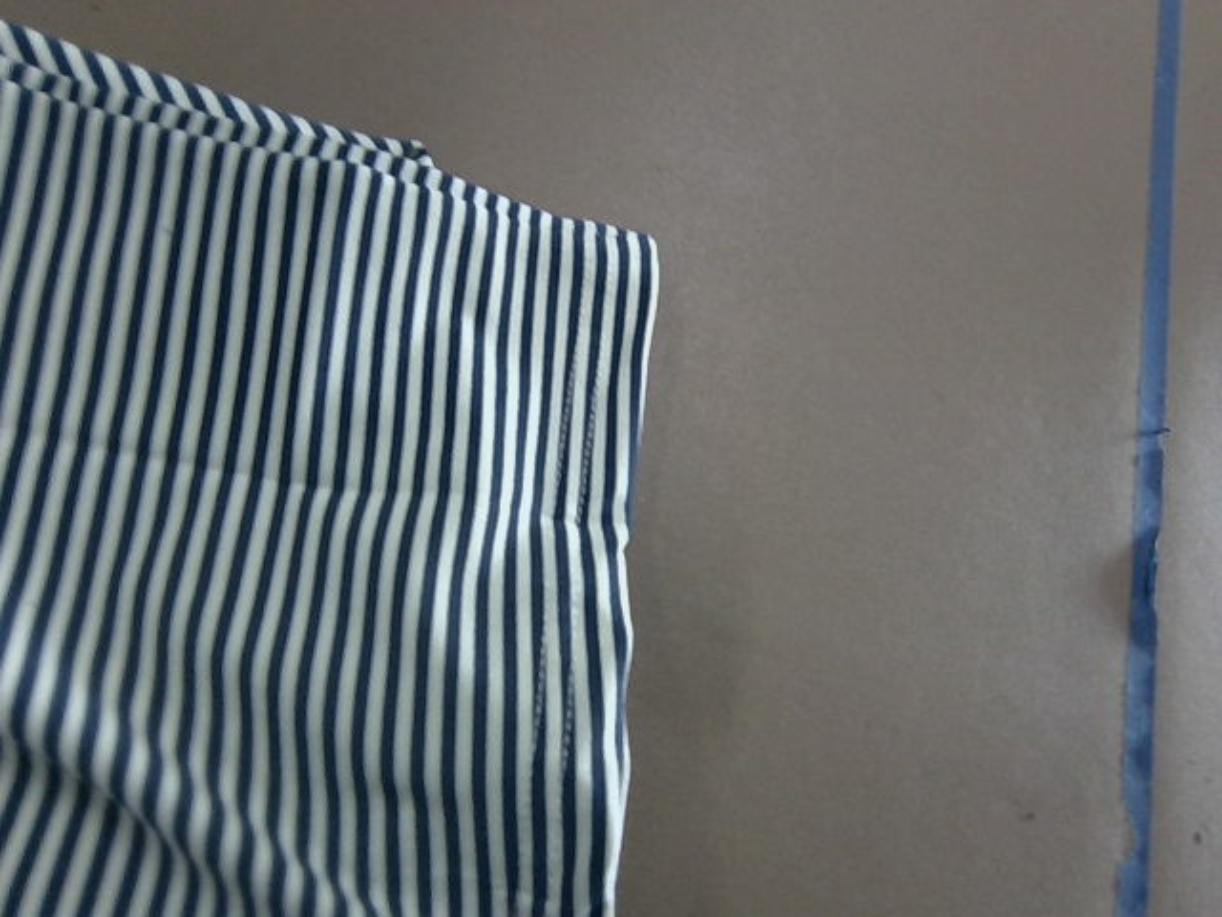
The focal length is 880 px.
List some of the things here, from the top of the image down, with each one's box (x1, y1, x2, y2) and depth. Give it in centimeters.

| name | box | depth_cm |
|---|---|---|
| blue tape strip | [1115, 0, 1180, 917] | 28.2 |
| striped fabric garment | [0, 23, 657, 915] | 20.7 |

